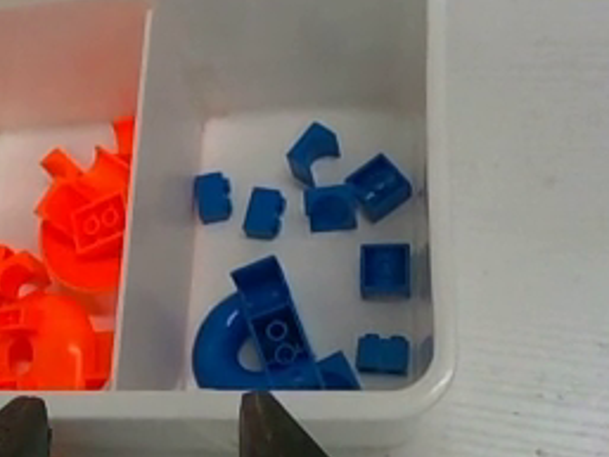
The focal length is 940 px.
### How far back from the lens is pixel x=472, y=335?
Its depth is about 12.0 inches.

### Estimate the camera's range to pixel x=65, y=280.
Pixel x=65, y=280 sits about 12.2 inches away.

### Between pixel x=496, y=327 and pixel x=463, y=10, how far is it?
Looks like 4.7 inches.

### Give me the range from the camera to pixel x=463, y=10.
It's about 13.9 inches away.

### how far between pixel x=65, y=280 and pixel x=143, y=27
It comes to 3.4 inches.

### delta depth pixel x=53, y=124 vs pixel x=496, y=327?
Approximately 2.0 inches.

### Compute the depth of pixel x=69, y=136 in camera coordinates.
Close to 14.0 inches.

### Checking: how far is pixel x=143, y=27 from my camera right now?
It's roughly 11.9 inches from the lens.

